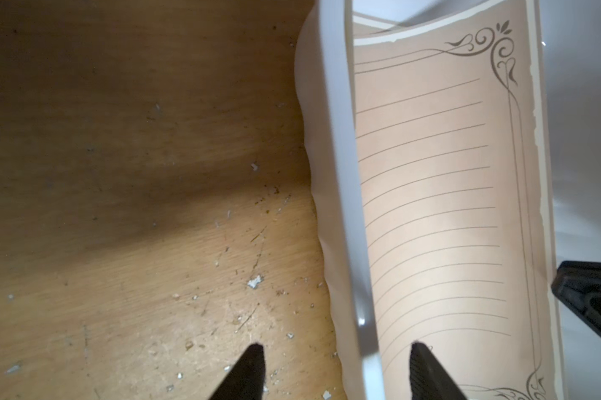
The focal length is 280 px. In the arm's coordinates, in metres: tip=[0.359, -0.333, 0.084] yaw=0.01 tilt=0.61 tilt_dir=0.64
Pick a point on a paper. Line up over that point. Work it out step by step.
Paper: pixel (449, 83)
Spot straight below the gripper: (270, 282)
Error right in the image ≈ 0.113 m
Error up in the image ≈ 0.106 m
Image right, in the arm's axes = (cos(yaw), sin(yaw)) = (cos(0.01), sin(0.01)) = (1.000, 0.010)
Image up, in the arm's axes = (-sin(yaw), cos(yaw)) = (-0.010, 1.000)
Move = error right × image right + error up × image up = 0.113 × (1.000, 0.010) + 0.106 × (-0.010, 1.000) = (0.112, 0.107) m
New position = tip + move = (0.359, -0.333) + (0.112, 0.107) = (0.471, -0.226) m
Distance to move = √(0.112² + 0.107²) = 0.155 m
Already lined up (within 0.02 m)? 0.155 ≥ 0.02, so no
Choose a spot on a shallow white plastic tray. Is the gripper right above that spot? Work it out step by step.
Shallow white plastic tray: pixel (592, 65)
Spot straight below the gripper: (270, 282)
Error right in the image ≈ 0.213 m
Error up in the image ≈ 0.121 m
Image right, in the arm's axes = (cos(yaw), sin(yaw)) = (cos(0.01), sin(0.01)) = (1.000, 0.010)
Image up, in the arm's axes = (-sin(yaw), cos(yaw)) = (-0.010, 1.000)
Move = error right × image right + error up × image up = 0.213 × (1.000, 0.010) + 0.121 × (-0.010, 1.000) = (0.212, 0.123) m
New position = tip + move = (0.359, -0.333) + (0.212, 0.123) = (0.571, -0.210) m
Distance to move = √(0.212² + 0.123²) = 0.245 m
Lined up (within 0.02 m)? 0.245 ≥ 0.02, so no
